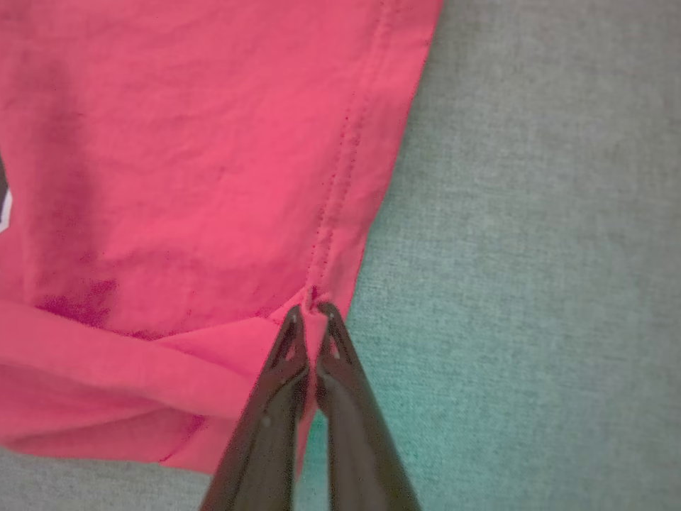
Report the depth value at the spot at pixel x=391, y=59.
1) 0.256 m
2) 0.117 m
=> 2
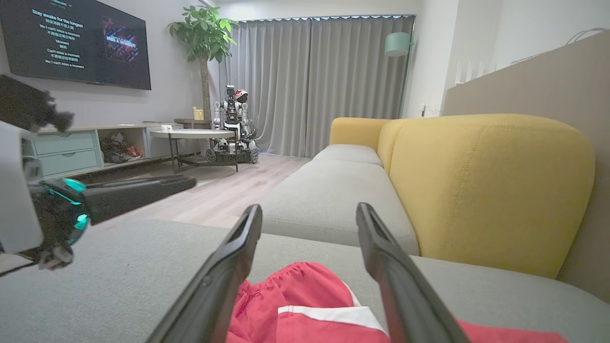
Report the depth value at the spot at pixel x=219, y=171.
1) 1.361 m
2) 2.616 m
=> 2
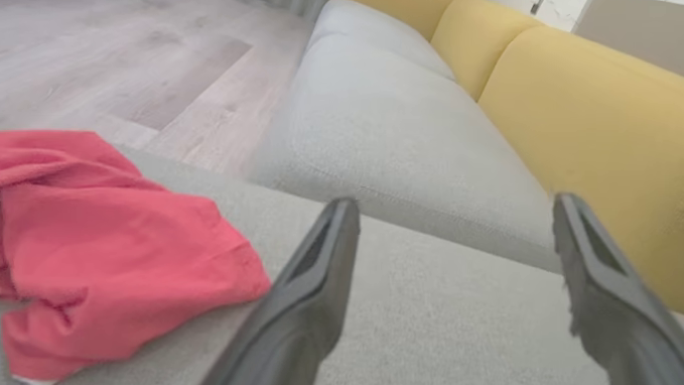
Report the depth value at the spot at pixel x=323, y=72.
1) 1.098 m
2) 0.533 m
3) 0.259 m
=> 1
